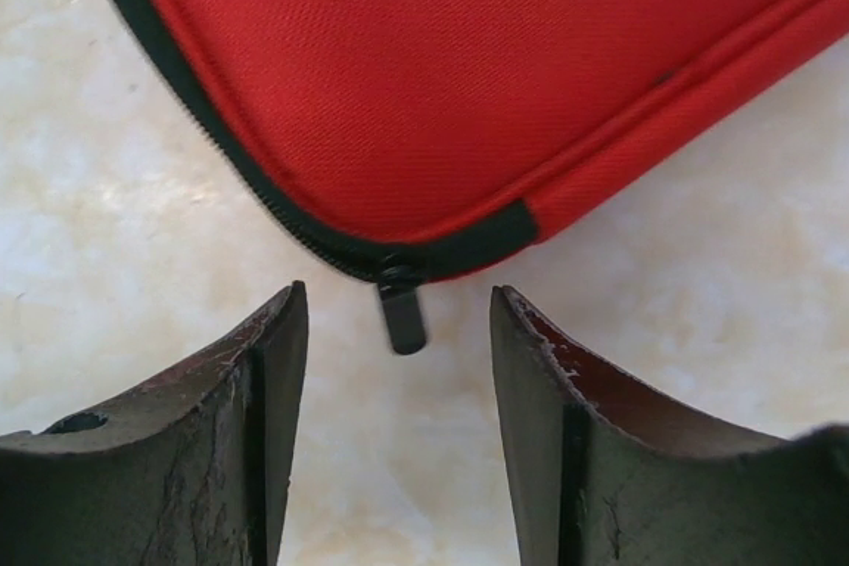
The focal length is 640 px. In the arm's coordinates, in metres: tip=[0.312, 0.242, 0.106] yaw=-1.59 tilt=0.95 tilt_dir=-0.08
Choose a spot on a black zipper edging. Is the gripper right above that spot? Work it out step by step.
Black zipper edging: at (400, 267)
Spot straight below the gripper: (398, 303)
Gap right in the picture ≈ 0.000 m
Gap up in the picture ≈ 0.009 m
Picture right, in the arm's axes = (cos(yaw), sin(yaw)) = (cos(-1.59), sin(-1.59)) = (-0.019, -1.000)
Picture up, in the arm's axes = (-sin(yaw), cos(yaw)) = (1.000, -0.019)
Move = gap right * picture right + gap up * picture up = 0.000 * (-0.019, -1.000) + 0.009 * (1.000, -0.019) = (0.009, 0.000) m
Target = tip + move = (0.312, 0.242) + (0.009, 0.000) = (0.321, 0.242) m
Distance to move = sqrt(0.009^2 + 0.000^2) = 0.009 m
Lined up (within 0.02 m)? 0.009 < 0.02, so yes
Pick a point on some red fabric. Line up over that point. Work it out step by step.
Red fabric: at (435, 14)
Spot straight below the gripper: (398, 303)
Gap right in the picture ≈ 0.008 m
Gap up in the picture ≈ 0.068 m
Picture right, in the arm's axes = (cos(yaw), sin(yaw)) = (cos(-1.59), sin(-1.59)) = (-0.019, -1.000)
Picture up, in the arm's axes = (-sin(yaw), cos(yaw)) = (1.000, -0.019)
Move = gap right * picture right + gap up * picture up = 0.008 * (-0.019, -1.000) + 0.068 * (1.000, -0.019) = (0.068, -0.009) m
Target = tip + move = (0.312, 0.242) + (0.068, -0.009) = (0.380, 0.233) m
Distance to move = sqrt(0.068^2 + (-0.009)^2) = 0.069 m
Lined up before moving (within 0.02 m)? 0.069 >= 0.02, so no
